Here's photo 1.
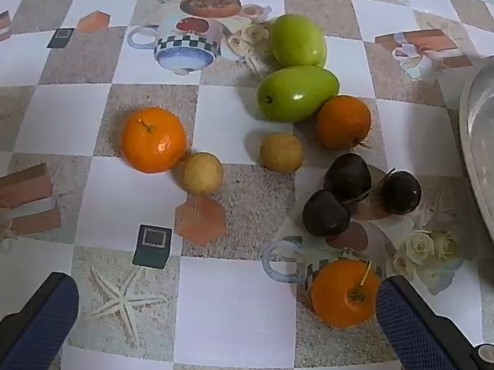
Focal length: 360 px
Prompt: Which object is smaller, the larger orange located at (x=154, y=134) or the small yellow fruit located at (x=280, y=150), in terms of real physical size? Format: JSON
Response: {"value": "small yellow fruit"}

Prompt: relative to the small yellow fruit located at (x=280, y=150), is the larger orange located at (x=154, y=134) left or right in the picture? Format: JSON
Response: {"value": "left"}

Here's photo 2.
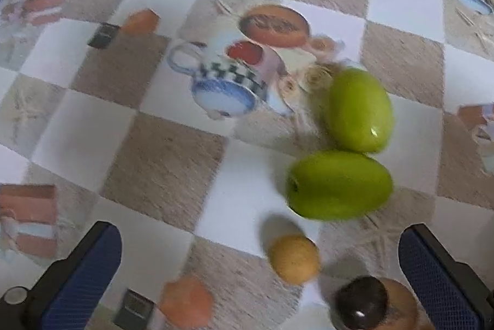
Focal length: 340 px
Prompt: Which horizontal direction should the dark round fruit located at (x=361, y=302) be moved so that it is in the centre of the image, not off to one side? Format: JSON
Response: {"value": "left"}

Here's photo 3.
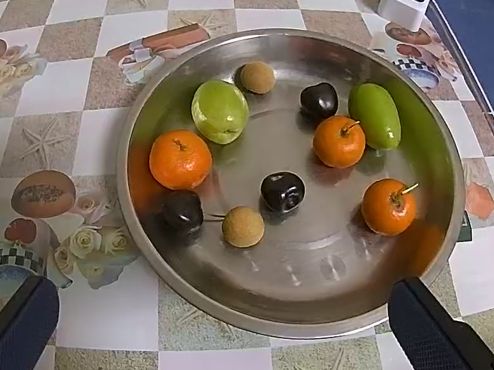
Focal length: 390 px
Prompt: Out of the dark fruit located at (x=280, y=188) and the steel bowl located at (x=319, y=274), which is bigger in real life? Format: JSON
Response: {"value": "steel bowl"}

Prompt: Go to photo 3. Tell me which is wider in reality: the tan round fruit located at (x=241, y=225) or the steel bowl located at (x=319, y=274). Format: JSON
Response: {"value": "steel bowl"}

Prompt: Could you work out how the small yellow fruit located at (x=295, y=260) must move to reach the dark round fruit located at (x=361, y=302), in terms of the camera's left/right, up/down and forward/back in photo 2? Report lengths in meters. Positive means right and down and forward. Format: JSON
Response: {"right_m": 0.033, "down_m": 0.021, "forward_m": -0.011}

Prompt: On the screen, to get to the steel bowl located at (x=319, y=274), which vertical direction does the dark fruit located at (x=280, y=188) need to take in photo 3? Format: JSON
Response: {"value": "down"}

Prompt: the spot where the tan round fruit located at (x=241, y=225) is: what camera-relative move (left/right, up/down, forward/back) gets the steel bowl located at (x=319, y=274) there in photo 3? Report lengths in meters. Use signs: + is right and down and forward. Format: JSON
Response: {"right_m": -0.051, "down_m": -0.033, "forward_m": -0.003}

